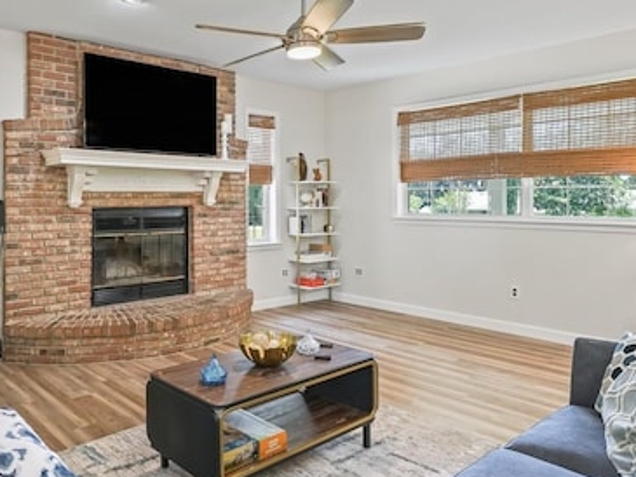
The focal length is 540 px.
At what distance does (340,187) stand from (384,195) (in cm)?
63

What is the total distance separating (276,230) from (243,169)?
1.12 meters

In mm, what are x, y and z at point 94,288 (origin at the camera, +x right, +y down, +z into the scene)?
(-2045, 456, 4673)

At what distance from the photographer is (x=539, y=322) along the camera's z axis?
5.37m

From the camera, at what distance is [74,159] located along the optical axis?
13.6ft

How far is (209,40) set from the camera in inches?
176

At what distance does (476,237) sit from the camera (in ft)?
18.8

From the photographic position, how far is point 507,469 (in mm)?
1907

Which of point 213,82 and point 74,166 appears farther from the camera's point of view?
point 213,82

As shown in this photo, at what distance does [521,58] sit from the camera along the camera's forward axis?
5344 millimetres

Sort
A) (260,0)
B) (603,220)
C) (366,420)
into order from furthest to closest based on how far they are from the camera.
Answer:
(603,220) > (260,0) > (366,420)

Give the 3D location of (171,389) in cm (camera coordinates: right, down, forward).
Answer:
(-67, 68, 238)

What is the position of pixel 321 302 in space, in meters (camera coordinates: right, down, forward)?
(0.00, 0.77, 6.77)

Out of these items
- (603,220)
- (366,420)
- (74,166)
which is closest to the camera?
(366,420)

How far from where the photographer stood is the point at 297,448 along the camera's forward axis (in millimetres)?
2513

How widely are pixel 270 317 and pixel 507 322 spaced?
7.58 feet

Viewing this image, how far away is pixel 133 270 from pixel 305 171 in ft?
8.38

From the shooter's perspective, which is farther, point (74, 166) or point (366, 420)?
point (74, 166)

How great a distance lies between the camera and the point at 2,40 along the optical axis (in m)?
3.98

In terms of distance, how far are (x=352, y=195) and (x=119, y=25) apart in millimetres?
3547

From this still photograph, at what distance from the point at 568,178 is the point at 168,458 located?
429 cm

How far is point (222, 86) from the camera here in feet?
18.2

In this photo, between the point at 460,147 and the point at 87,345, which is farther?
the point at 460,147
